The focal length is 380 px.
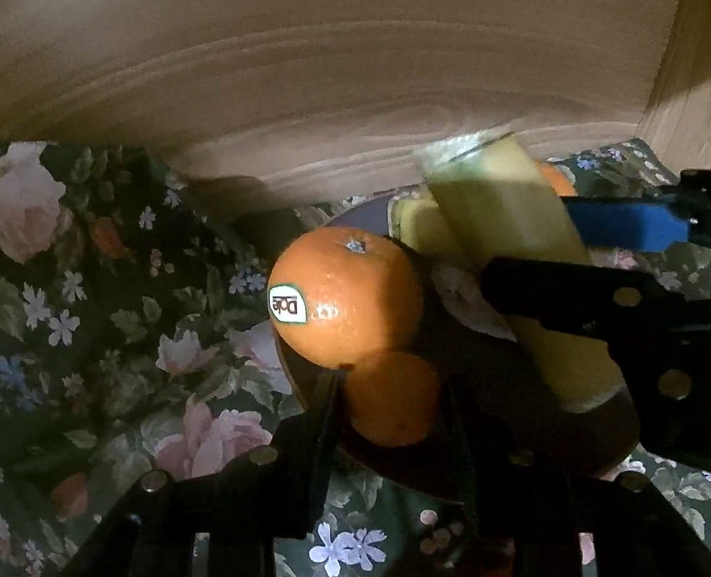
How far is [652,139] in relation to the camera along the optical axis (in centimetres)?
28.9

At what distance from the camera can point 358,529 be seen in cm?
11.8

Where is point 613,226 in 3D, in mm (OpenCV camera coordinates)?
(88, -22, 106)

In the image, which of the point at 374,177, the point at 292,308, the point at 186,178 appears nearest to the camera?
the point at 292,308

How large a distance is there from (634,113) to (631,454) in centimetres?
35.4

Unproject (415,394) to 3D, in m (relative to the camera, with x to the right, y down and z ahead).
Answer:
(0.018, 0.032, 0.109)

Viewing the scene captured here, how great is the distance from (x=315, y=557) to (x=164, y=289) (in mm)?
133

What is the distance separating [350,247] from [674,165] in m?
0.38

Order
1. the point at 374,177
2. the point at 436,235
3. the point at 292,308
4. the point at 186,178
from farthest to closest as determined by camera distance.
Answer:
1. the point at 374,177
2. the point at 186,178
3. the point at 436,235
4. the point at 292,308

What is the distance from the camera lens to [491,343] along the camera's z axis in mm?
168

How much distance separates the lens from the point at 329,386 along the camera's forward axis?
113 mm

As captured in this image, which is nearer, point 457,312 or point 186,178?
point 457,312

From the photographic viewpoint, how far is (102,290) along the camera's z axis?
0.434 ft

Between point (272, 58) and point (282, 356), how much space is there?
0.15 meters

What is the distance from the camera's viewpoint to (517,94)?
0.771 ft

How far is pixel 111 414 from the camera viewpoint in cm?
14.1

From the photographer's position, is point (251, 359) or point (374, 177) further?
point (374, 177)

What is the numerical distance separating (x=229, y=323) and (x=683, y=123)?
443 mm

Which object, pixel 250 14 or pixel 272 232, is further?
pixel 272 232

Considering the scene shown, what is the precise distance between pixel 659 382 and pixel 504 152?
0.08m

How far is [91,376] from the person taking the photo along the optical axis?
0.13 m

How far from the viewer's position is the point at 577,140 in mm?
288

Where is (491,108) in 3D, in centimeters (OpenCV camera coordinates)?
(9.7, -13.3, 23.9)
